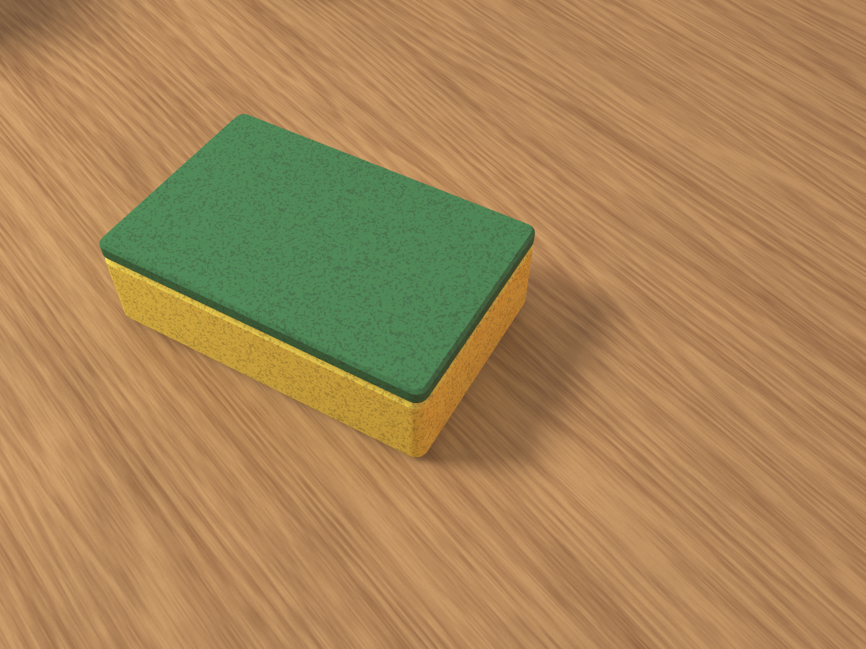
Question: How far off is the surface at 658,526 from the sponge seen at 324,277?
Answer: 4.7 inches

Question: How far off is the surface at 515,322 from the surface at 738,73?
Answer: 6.9 inches

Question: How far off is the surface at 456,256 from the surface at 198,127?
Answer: 5.8 inches

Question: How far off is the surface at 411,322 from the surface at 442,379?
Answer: 0.7 inches

